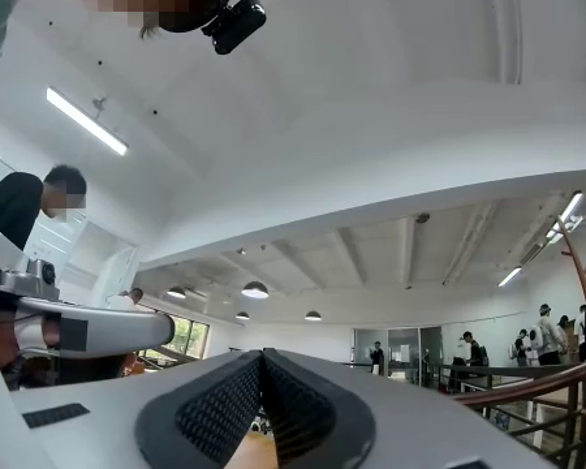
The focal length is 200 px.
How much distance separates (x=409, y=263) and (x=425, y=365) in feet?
10.14

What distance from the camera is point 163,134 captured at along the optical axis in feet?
7.63

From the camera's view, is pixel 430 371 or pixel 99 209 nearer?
pixel 99 209

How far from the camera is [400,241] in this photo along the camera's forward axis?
4.21 metres

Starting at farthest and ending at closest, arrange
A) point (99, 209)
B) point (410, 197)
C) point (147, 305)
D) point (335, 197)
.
point (147, 305), point (99, 209), point (335, 197), point (410, 197)

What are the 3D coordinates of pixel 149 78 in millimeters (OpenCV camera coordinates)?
(-1698, -2016, 1739)

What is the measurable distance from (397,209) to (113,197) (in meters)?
3.79

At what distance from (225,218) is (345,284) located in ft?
17.22

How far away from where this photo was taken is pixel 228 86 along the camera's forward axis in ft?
6.49

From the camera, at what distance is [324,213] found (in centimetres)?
142.6

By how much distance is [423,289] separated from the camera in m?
5.65

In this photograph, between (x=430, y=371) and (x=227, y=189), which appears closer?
(x=227, y=189)

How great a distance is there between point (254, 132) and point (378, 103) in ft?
5.11

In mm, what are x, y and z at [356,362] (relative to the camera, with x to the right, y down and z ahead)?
(2188, 4129, 5692)

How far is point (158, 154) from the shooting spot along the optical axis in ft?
8.65

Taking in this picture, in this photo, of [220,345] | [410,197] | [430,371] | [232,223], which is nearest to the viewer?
[410,197]

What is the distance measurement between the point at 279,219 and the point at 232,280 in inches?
209.46

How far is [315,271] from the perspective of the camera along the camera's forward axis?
5753 millimetres

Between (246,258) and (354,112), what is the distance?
4232mm

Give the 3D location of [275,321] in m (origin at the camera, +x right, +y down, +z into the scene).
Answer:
(-0.605, 3.248, 6.973)

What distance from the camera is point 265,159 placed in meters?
2.23

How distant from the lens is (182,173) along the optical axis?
299.2 cm

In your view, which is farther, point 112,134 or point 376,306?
point 376,306
